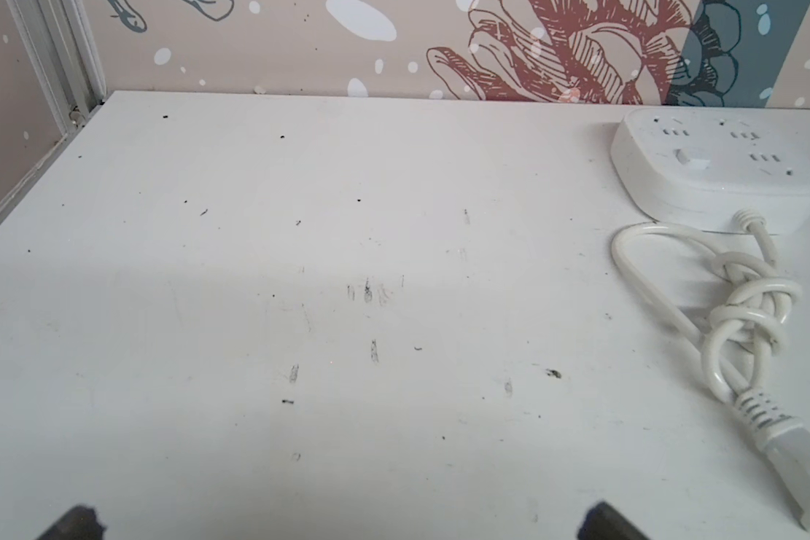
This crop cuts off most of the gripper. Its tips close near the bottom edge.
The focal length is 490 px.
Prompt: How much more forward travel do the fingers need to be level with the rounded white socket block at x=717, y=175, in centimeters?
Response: 21.0 centimeters

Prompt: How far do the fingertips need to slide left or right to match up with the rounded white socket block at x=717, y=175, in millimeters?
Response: 226 millimeters to the right

